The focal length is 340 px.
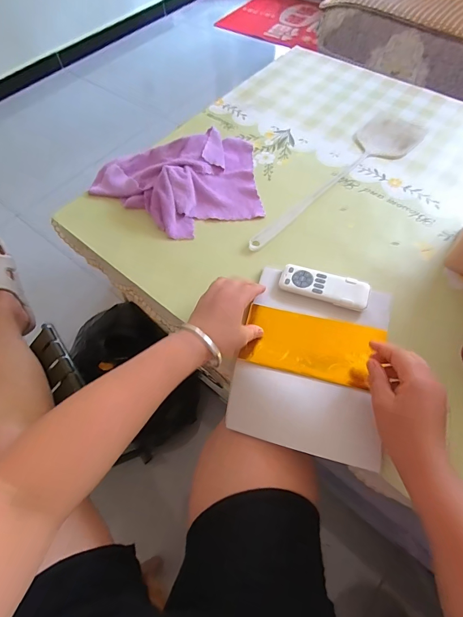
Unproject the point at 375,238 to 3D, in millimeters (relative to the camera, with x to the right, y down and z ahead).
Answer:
(239, -117, 570)

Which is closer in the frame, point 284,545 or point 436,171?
point 284,545

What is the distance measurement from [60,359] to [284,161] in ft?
1.984

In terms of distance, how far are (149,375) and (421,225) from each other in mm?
498

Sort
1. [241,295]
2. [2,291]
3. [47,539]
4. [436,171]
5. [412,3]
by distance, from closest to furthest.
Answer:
1. [47,539]
2. [241,295]
3. [436,171]
4. [2,291]
5. [412,3]

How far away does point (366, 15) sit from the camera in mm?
1103

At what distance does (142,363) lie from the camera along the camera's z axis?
14.73 inches

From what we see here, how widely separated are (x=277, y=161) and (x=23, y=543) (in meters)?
0.667

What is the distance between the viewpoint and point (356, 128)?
0.704m

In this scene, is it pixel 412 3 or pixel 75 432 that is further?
pixel 412 3

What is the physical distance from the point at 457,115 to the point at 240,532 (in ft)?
2.881

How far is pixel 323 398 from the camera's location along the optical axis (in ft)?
1.398

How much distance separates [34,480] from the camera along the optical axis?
11.07 inches

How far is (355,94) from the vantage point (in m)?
0.763

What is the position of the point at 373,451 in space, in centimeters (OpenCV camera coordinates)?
(16.3, 16.5, 39.4)

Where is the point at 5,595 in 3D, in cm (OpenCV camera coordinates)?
(-16.1, 20.5, 24.5)

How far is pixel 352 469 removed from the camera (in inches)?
17.40

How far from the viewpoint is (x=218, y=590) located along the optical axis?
426 millimetres

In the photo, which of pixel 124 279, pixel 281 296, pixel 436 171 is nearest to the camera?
pixel 281 296

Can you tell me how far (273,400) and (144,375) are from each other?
0.546 ft

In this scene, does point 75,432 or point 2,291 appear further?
point 2,291

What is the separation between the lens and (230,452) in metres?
0.442

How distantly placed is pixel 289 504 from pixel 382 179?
22.24 inches
